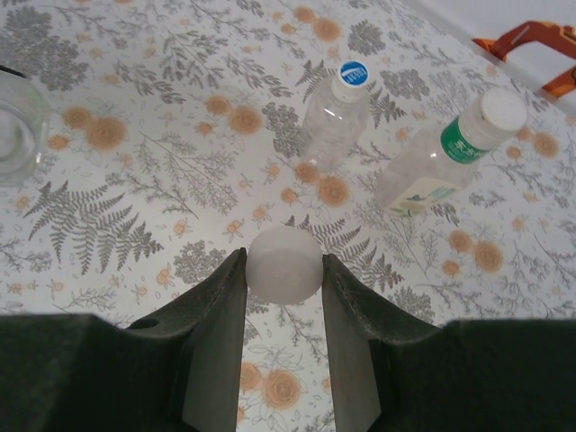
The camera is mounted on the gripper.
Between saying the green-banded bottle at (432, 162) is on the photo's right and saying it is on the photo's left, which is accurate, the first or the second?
the first
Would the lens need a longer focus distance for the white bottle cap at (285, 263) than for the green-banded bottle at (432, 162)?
no
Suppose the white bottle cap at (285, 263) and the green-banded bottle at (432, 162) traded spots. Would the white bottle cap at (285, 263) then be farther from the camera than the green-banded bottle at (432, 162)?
yes
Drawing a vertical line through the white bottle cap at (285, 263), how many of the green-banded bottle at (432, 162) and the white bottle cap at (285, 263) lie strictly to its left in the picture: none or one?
none
